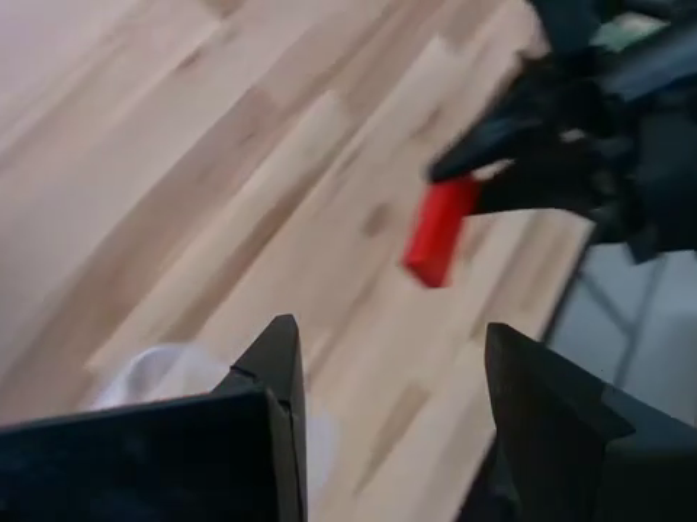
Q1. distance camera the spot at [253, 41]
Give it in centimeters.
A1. 37.3 centimeters

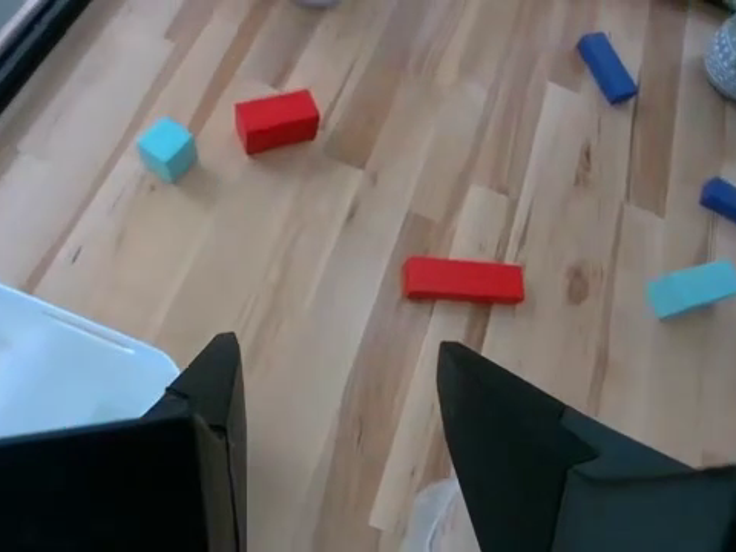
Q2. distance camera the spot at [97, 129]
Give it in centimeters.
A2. 37.2 centimeters

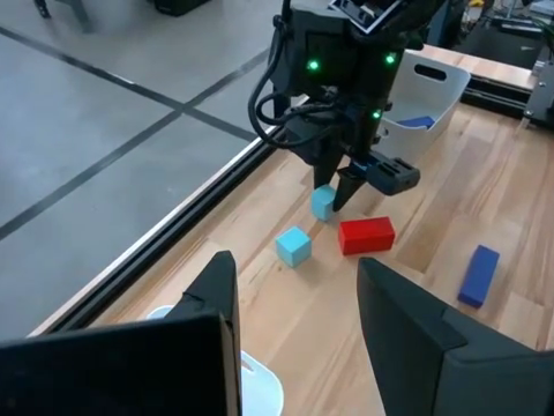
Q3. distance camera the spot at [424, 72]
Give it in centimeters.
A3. 60.3 centimeters

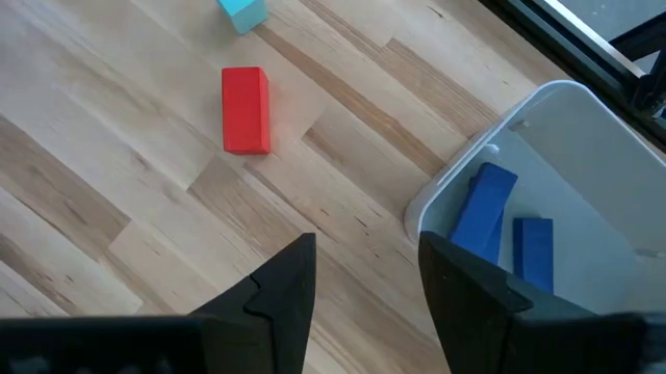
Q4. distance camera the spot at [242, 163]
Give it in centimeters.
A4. 27.3 centimeters

